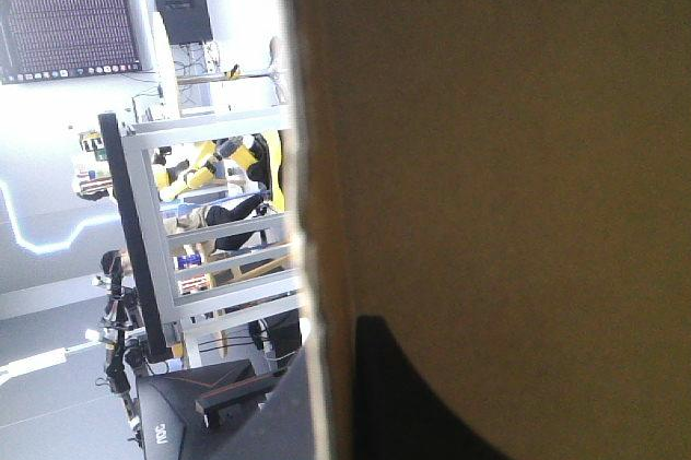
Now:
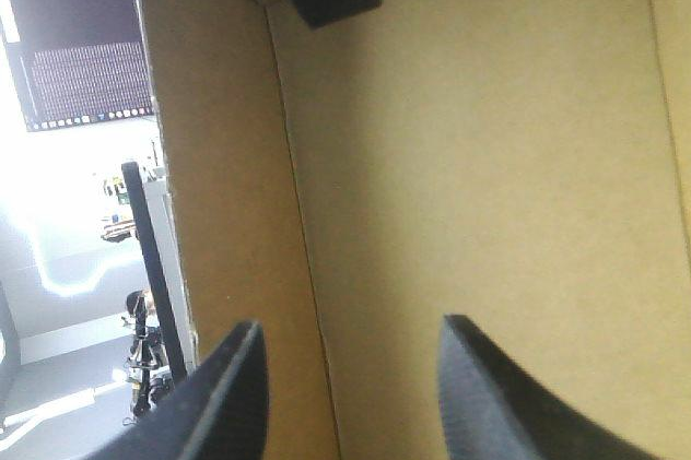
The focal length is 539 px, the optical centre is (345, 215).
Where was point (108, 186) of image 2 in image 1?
[85, 140]
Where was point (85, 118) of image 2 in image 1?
[64, 72]
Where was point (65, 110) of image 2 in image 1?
[42, 63]
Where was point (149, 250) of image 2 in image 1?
[127, 209]
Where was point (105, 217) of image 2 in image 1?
[81, 173]
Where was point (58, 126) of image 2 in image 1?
[35, 79]
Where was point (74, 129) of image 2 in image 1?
[52, 83]
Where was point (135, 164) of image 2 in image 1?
[113, 116]
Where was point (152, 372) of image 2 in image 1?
[127, 332]
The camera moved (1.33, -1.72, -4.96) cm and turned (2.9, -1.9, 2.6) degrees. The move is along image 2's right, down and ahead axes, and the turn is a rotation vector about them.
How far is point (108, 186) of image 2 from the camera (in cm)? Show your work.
In image 1: (85, 140)
Lens distortion: small
Without the rotation = (85, 140) rotated by (-2.9, 1.9, -2.6) degrees = (106, 180)
Parallax in y = 180 - 186 = -6 px, too small to triangulate
Depth ≈ 217.9 cm
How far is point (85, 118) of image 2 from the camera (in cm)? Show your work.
In image 1: (64, 72)
Lens distortion: small
Without the rotation = (64, 72) rotated by (-2.9, 1.9, -2.6) degrees = (84, 115)
Parallax in y = 115 - 118 = -3 px, too small to triangulate
Depth ≈ 366.6 cm
